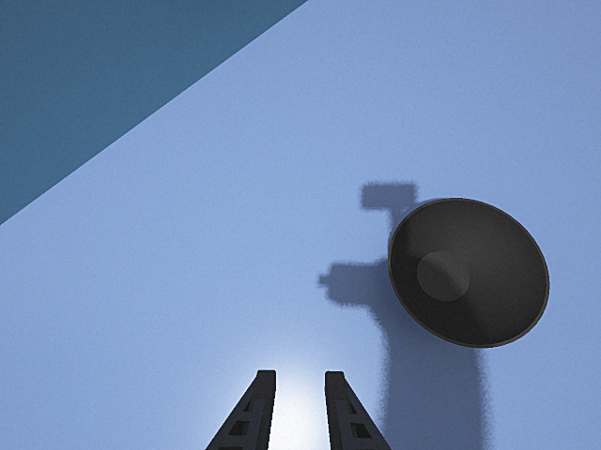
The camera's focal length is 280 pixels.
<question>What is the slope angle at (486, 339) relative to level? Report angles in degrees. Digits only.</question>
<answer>68</answer>
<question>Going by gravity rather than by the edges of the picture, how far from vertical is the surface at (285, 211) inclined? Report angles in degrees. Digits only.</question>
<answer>90</answer>
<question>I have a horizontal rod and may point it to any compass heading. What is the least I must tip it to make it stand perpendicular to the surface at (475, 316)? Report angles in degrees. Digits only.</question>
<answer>40</answer>
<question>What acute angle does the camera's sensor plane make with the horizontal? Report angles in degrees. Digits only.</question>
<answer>20</answer>
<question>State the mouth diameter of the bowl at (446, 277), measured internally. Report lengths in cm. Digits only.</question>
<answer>12.4</answer>
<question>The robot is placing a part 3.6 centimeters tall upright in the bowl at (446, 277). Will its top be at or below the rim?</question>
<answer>yes</answer>
